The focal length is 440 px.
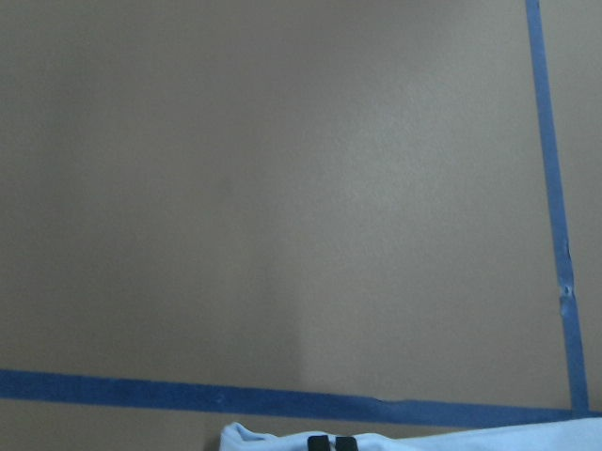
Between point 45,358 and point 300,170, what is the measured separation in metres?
0.132

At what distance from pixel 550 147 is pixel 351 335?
16.1cm

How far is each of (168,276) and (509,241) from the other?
0.550 feet

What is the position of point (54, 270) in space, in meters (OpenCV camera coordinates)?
(-0.099, 0.017, 0.176)

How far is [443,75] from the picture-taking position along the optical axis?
245 mm

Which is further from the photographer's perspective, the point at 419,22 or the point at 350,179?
the point at 419,22

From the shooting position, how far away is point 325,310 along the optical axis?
19.4 centimetres

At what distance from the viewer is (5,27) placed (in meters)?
0.199

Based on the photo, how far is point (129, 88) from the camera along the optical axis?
20.4 centimetres

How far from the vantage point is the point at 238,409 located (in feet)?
0.574

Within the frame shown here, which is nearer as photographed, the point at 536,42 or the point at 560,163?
the point at 560,163

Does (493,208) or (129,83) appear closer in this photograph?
(129,83)

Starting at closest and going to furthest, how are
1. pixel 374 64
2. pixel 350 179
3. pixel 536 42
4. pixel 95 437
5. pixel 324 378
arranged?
pixel 95 437 < pixel 324 378 < pixel 350 179 < pixel 374 64 < pixel 536 42

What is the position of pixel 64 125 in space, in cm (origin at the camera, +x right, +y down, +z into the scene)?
(-10.4, -4.5, 19.3)

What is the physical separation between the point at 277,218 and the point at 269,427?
0.291 feet

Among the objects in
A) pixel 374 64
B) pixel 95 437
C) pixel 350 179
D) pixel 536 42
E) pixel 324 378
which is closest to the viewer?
pixel 95 437

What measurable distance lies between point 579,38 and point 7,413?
36.1 cm

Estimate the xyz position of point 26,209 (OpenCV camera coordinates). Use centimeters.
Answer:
(-11.3, -0.7, 18.0)

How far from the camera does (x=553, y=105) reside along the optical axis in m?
0.256

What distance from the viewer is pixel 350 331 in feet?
0.636

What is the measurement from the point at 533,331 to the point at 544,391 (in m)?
0.028

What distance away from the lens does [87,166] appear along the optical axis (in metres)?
0.190

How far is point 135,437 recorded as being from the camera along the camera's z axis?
0.540 ft
